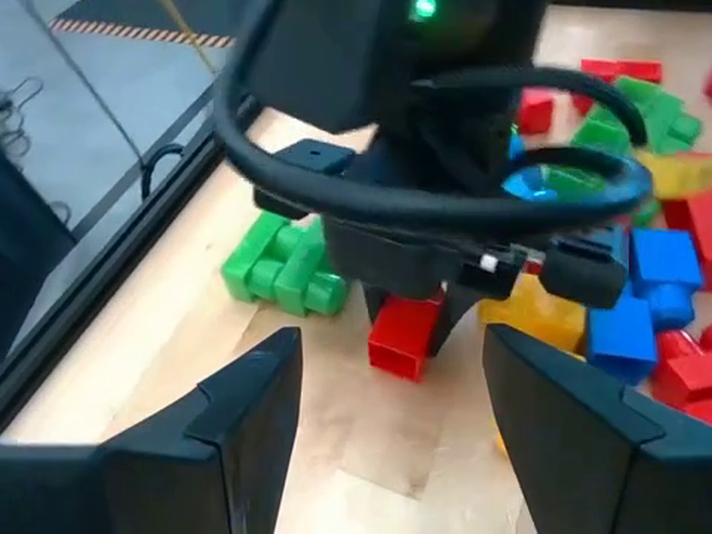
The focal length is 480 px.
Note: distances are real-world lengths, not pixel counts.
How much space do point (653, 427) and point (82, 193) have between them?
2099 mm

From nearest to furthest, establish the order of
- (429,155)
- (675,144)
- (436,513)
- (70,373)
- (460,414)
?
(429,155) → (436,513) → (460,414) → (70,373) → (675,144)

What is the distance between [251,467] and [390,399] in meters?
0.22

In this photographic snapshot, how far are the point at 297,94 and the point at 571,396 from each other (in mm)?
112

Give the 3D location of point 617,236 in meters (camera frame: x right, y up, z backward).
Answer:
(0.115, 0.013, -0.213)

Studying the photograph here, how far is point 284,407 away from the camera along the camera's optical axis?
87 millimetres

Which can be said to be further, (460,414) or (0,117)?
(0,117)

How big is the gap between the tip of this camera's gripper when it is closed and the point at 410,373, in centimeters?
18.3

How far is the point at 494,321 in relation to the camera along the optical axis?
287 mm

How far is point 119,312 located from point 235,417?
0.32 m

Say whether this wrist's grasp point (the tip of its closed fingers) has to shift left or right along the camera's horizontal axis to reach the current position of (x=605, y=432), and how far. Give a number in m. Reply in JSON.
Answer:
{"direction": "right", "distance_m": 0.025}

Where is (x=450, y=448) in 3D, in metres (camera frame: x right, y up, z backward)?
(0.051, -0.099, -0.261)

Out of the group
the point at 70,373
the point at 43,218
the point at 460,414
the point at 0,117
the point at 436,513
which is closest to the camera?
the point at 436,513

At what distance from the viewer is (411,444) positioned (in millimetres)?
266

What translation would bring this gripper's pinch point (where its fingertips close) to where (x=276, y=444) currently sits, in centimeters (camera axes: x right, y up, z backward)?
(-2.2, -1.1, 2.6)

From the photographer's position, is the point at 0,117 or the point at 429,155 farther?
the point at 0,117

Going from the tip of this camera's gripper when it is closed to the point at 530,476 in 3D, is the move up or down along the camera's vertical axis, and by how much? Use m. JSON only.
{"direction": "down", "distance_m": 0.017}

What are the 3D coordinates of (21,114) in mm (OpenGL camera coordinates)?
(-1609, 731, -2268)

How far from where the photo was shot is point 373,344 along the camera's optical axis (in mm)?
270

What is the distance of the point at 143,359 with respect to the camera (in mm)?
320

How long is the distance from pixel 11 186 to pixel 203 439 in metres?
1.67

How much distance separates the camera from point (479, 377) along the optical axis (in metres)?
0.28

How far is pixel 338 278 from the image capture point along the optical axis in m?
0.31

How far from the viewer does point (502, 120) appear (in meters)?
0.19

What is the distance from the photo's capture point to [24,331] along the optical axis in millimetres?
1392

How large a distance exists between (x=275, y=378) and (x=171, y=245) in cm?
33.1
